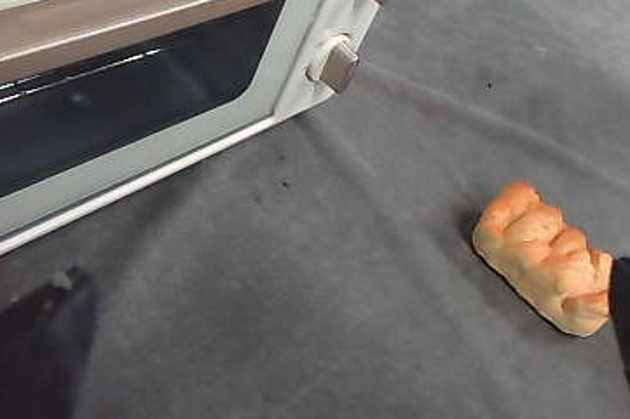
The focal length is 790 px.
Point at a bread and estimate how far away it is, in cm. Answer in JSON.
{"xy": [547, 257], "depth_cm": 50.9}
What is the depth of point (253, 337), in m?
0.430
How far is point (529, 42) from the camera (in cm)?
76.8
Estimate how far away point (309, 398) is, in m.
0.418
